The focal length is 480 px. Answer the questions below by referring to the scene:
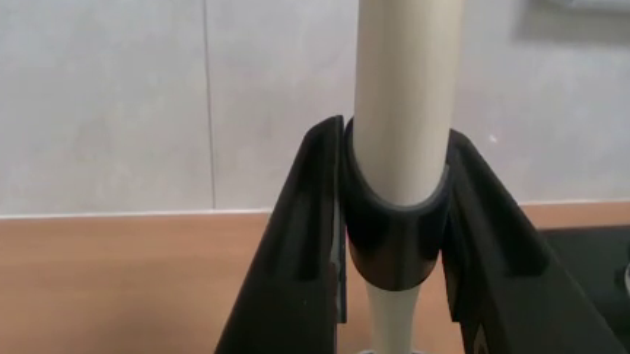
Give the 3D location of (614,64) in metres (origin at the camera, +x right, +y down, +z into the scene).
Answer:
(0.472, -0.177, 0.698)

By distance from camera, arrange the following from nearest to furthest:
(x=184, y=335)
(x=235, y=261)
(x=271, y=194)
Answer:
(x=184, y=335), (x=235, y=261), (x=271, y=194)

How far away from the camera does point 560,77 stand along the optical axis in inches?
28.11

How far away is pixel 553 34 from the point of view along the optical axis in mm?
667

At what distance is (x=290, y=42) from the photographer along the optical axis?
653 millimetres

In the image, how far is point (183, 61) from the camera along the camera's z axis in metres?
0.649

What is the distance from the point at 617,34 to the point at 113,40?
0.719 metres

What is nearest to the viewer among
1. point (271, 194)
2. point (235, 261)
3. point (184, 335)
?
point (184, 335)

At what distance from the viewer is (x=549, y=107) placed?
0.748 m

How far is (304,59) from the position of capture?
0.667 meters

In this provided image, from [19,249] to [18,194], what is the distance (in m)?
0.145

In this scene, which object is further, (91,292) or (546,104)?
(546,104)

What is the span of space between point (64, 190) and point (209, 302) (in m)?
0.321

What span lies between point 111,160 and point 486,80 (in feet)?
1.879

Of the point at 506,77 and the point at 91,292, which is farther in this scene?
the point at 506,77

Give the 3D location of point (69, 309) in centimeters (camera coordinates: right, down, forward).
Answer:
(-27.2, 14.7, 55.0)

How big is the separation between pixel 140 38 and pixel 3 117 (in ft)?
0.723

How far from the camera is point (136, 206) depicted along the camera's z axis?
0.764m

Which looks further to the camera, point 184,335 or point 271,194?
point 271,194

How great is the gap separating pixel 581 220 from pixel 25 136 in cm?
92.4

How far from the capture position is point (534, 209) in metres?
0.862

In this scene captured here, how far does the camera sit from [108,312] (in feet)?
1.805

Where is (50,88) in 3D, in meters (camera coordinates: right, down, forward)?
(-0.350, -0.119, 0.647)
